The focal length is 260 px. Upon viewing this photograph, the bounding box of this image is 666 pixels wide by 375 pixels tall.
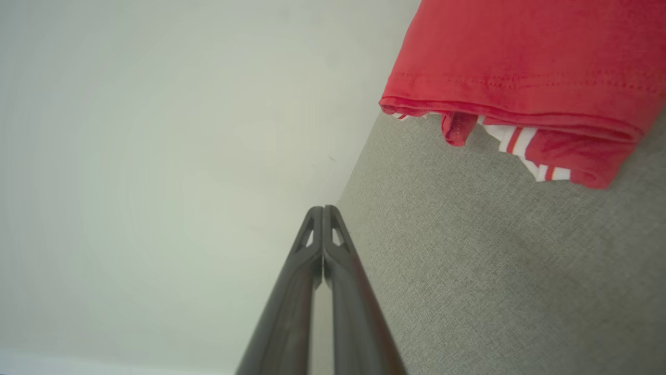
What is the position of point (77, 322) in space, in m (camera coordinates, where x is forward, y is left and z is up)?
(0.619, 0.658, -0.297)

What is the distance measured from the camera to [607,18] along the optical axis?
3.95 inches

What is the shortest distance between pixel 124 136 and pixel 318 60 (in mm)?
399

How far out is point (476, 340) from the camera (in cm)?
16.4

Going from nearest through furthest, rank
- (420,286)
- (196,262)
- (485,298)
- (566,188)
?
(566,188)
(485,298)
(420,286)
(196,262)

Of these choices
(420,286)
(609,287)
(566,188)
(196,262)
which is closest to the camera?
(609,287)

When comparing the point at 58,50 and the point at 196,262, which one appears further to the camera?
the point at 196,262

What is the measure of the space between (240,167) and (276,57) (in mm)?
230

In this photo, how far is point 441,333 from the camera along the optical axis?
190 mm

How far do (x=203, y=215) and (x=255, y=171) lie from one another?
152 mm

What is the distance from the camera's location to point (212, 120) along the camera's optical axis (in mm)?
491

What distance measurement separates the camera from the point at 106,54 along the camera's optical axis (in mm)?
409

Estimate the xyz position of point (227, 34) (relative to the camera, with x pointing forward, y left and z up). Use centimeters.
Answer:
(46.3, 19.6, 32.2)

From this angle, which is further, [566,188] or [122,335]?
[122,335]

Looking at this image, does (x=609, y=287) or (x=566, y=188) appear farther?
(x=566, y=188)

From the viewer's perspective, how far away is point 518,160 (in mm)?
170

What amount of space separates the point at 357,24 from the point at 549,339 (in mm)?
553

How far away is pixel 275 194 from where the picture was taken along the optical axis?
1.865ft

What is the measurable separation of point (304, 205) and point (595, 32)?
534mm

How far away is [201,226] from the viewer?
56.3 cm

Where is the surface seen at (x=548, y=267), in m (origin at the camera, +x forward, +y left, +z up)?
(0.138, -0.120, -0.034)

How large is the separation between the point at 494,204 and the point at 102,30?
61.4cm

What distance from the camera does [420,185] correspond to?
266 millimetres
